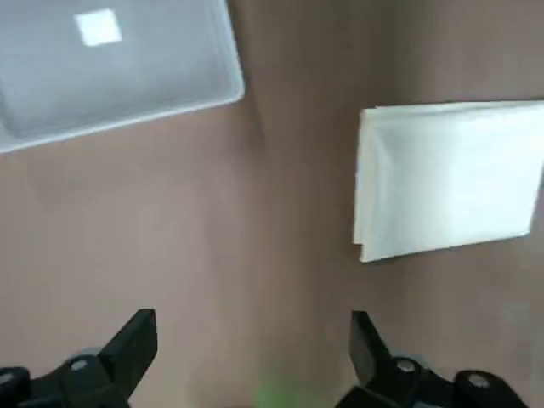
- What three-part shift, in the hand's frame, reaches the small white label at pixel (99,27)? Answer in centimetres. A rough figure will do. Answer in a sentence.
- The arm brings its fingertips to the small white label at pixel (99,27) by translating the gripper 22cm to the left, 25cm up and 29cm forward.
